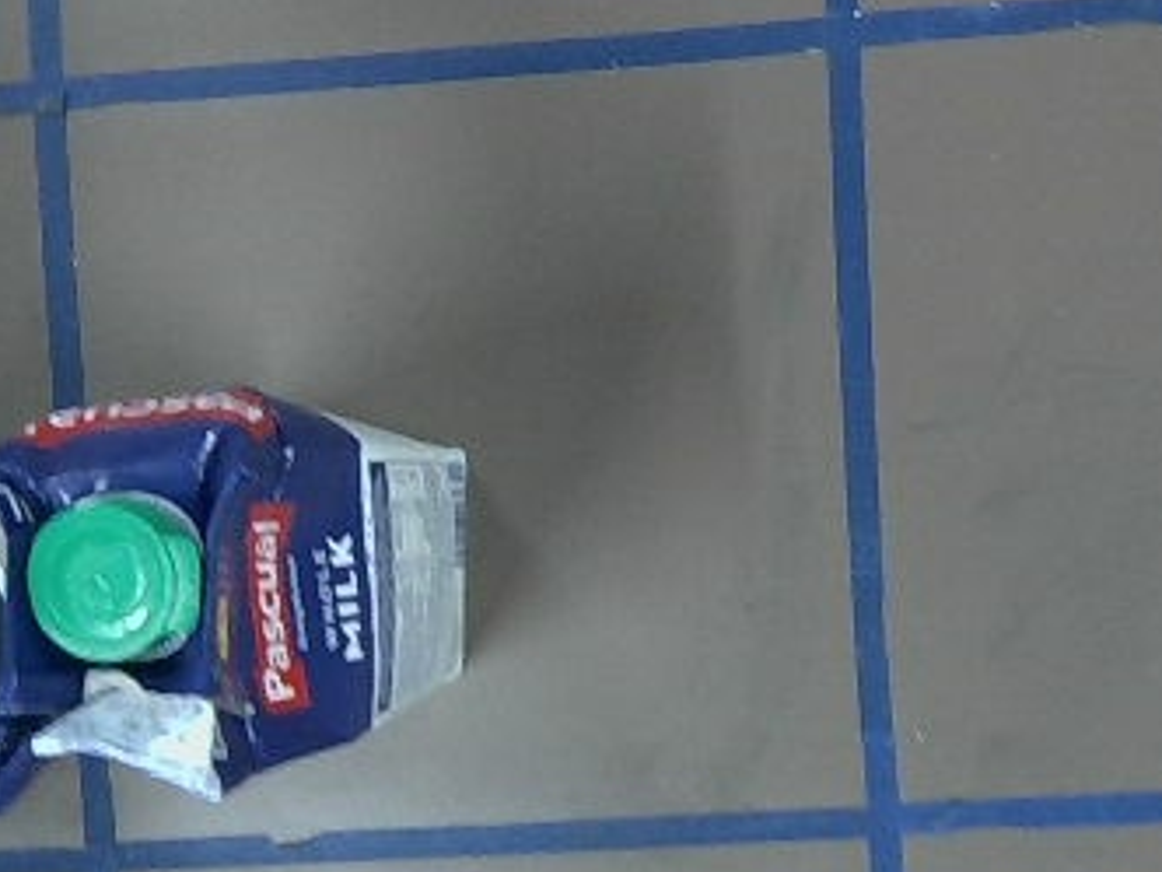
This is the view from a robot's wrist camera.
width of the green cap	3.1 centimeters
